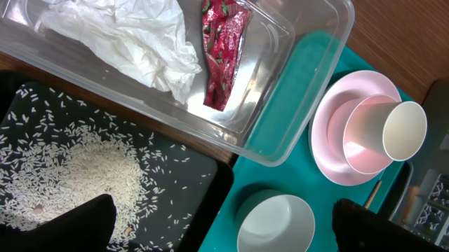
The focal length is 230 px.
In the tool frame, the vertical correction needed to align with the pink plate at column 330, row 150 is 12.4 centimeters down.
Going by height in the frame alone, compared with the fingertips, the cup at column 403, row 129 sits higher.
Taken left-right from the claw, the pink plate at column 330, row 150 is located 16.8 centimeters to the right.
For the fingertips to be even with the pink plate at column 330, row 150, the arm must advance 24.2 centimeters.
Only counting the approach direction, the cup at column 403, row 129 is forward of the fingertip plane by 19.4 centimeters.
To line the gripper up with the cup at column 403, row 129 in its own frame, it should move 23.3 centimeters to the right and 6.2 centimeters down.
